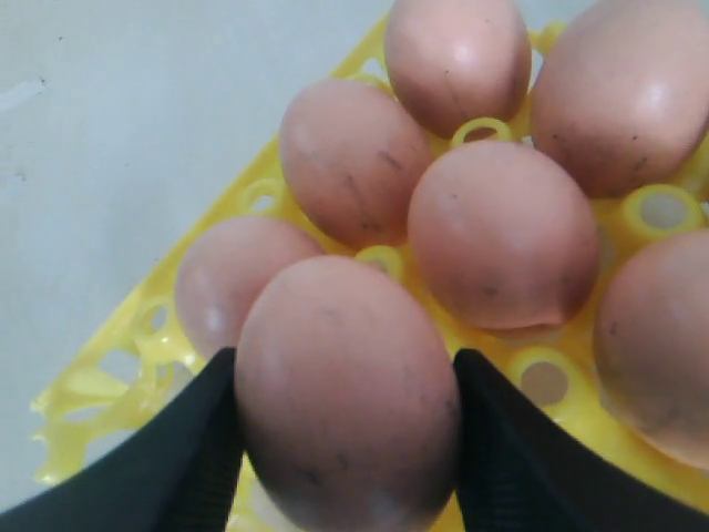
the brown egg at pixel column 346, row 388 distance to camera ... 9 cm
the point at column 168, row 113 rearward offset from the point at column 449, row 385 ... 18 cm
depth at the point at column 538, row 390 ... 12 cm
the point at column 396, row 71 observed depth ... 16 cm
sensor-to-yellow tray at pixel column 123, row 382 distance ... 19 cm
distant one of the point at column 249, row 32, the point at column 548, row 310 ... The point at column 249, row 32
lens-to-point at column 572, row 161 distance ... 14 cm
